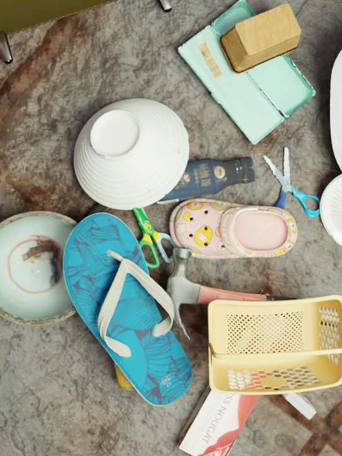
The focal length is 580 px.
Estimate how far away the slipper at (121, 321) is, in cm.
80.5
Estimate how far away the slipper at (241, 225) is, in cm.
87.4
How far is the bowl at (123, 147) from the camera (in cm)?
82.9
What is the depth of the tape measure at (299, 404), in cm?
90.7
